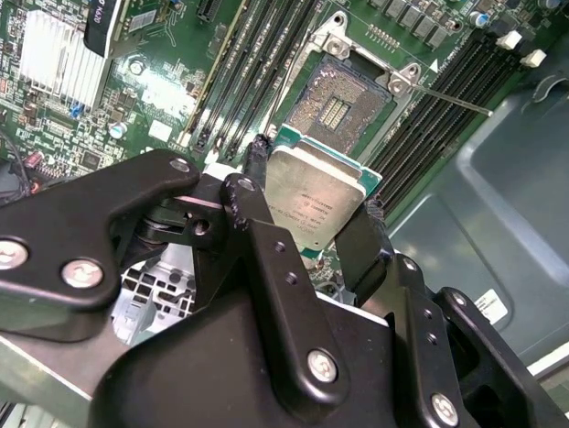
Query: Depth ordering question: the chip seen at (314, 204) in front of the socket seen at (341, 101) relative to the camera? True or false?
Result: true
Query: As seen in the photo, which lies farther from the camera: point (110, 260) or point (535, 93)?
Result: Point (535, 93) is the farther one.
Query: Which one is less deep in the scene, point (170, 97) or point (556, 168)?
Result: Point (556, 168) sits closer.
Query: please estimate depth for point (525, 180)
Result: It's roughly 20.0 centimeters from the lens.
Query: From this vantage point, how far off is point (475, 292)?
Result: Point (475, 292) sits about 19.5 centimeters away.
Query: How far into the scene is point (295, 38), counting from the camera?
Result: Close to 21.0 centimeters.
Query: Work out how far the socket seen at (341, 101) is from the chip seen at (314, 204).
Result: Around 10.2 centimeters.
